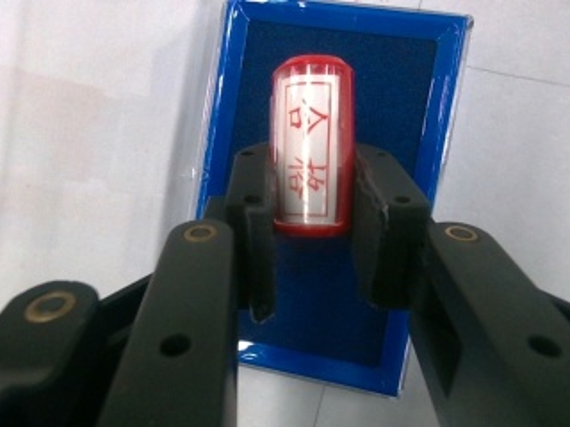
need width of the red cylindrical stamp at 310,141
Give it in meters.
Around 0.023 meters across.
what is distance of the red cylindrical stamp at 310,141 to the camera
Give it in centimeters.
It's about 10.2 centimeters away.
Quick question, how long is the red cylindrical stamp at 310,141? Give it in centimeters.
Around 4.9 centimeters, longest side.
